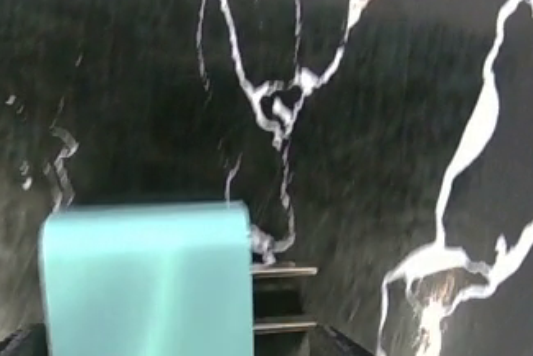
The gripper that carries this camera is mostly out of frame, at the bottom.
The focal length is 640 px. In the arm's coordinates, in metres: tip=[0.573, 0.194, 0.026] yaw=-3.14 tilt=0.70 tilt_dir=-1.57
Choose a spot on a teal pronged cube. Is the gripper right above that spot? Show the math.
Teal pronged cube: at (146, 284)
Where the gripper would land: (176, 341)
Error right in the picture: about -0.005 m
Error up in the picture: about 0.018 m
Picture right, in the arm's axes = (cos(yaw), sin(yaw)) = (cos(-3.14), sin(-3.14)) = (-1.000, -0.002)
Picture up, in the arm's axes = (-sin(yaw), cos(yaw)) = (0.002, -1.000)
Move = error right * picture right + error up * picture up = -0.005 * (-1.000, -0.002) + 0.018 * (0.002, -1.000) = (0.005, -0.018) m
Goal = tip + move = (0.573, 0.194) + (0.005, -0.018) = (0.578, 0.176) m
Length of the move = sqrt(0.005^2 + (-0.018)^2) = 0.019 m
Lined up (within 0.02 m)? 0.019 < 0.02, so yes
